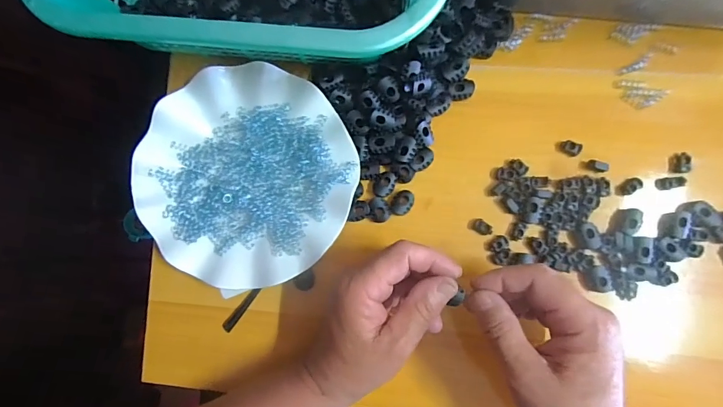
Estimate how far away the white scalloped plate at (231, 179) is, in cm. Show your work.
Opposite edges: (245, 63), (245, 291)
True span ≈ 19.4 cm
Span in the image = 291 - 63 = 228 px
Focal length ≈ 400 px
Distance = focal length · true span / span in the image = 400 · 19.4 / 228 = 34.0 cm
